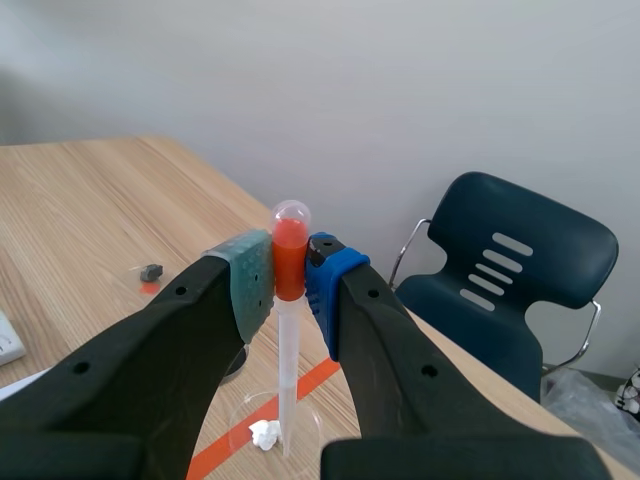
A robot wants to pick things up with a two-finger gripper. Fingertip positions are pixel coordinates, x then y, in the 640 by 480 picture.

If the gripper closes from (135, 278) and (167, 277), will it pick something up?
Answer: Yes

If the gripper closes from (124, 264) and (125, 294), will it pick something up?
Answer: No

